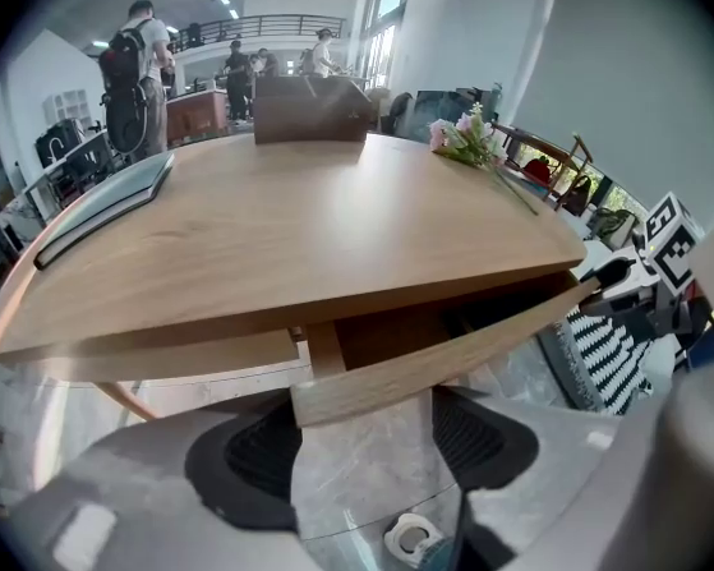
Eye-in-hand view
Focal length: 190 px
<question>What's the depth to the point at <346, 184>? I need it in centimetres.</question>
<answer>Looks like 14.0 cm.</answer>
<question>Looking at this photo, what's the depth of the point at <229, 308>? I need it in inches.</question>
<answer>It's roughly 2.3 in from the lens.</answer>
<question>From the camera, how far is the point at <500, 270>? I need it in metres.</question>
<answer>The point at <500, 270> sits about 0.090 m away.</answer>
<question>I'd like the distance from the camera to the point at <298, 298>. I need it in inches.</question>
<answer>It's about 2.5 in away.</answer>
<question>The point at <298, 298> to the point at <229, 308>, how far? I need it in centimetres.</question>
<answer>2.4 cm or so.</answer>
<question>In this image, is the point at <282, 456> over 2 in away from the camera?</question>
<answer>Yes.</answer>
